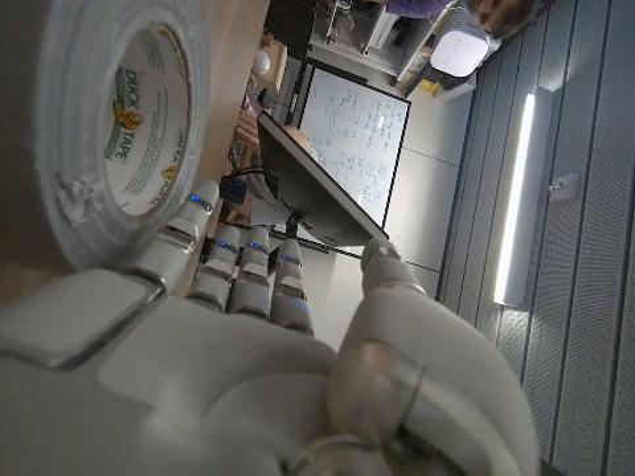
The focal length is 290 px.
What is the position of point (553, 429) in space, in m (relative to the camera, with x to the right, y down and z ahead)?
(1.047, 0.786, 1.311)

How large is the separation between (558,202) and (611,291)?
485 mm

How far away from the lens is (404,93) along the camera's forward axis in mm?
2283

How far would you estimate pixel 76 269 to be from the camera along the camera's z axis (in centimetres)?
10.1

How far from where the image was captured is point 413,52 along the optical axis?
1990 mm

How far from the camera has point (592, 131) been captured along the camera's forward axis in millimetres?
1464

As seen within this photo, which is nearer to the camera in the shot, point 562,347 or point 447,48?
point 562,347

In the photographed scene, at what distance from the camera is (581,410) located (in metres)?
1.232

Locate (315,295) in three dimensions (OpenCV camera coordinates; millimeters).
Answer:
(-19, 411, 2242)

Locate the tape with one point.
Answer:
(91, 119)

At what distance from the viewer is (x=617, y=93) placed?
1396 mm

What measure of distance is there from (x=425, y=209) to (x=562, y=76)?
1046 millimetres

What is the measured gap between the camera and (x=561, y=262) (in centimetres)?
146.2

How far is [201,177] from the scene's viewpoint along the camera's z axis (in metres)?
0.374

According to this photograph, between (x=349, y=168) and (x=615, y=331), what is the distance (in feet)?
4.896

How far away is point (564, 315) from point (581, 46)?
1.320 meters

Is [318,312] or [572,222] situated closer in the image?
[572,222]

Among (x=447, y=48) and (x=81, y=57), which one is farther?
(x=447, y=48)
